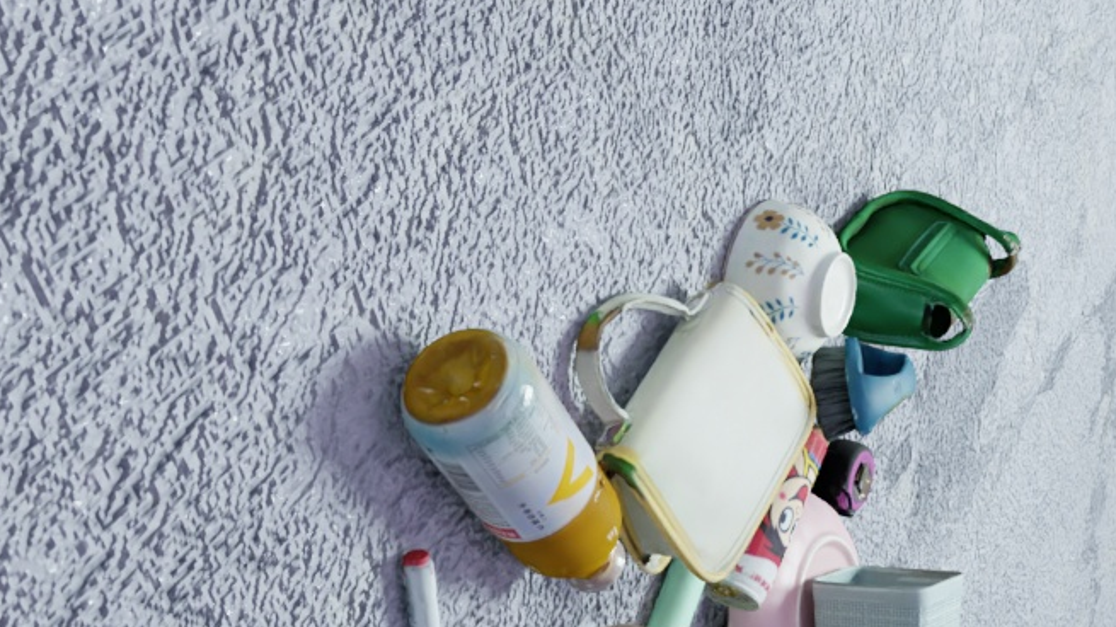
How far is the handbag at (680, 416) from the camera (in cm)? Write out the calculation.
Edges: (716, 282), (715, 582)
Physical size: about 18.1 cm
Size in pixels = sqrt((716 - 715)^2 + (582 - 282)^2) = 300 px
Focal length: about 1560 px
Depth = focal length * physical size / size in pixels = 1560 * 18.1 / 300 = 94.1 cm
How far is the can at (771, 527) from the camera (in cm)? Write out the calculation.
Edges: (827, 439), (719, 603)
Physical size: about 13.5 cm
Size in pixels = sqrt((827 - 719)^2 + (603 - 439)^2) = 196 px
Depth = focal length * physical size / size in pixels = 1560 * 13.5 / 196 = 107.4 cm
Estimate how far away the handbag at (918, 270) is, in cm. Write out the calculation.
Edges: (840, 243), (1020, 243)
Physical size: about 13.3 cm
Size in pixels = 1020 - 840 = 180 px
Depth = focal length * physical size / size in pixels = 1560 * 13.3 / 180 = 115.3 cm
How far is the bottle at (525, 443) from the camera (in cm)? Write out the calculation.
Edges: (428, 343), (615, 577)
Physical size: about 15.3 cm
Size in pixels = sqrt((615 - 428)^2 + (577 - 343)^2) = 300 px
Depth = focal length * physical size / size in pixels = 1560 * 15.3 / 300 = 79.6 cm
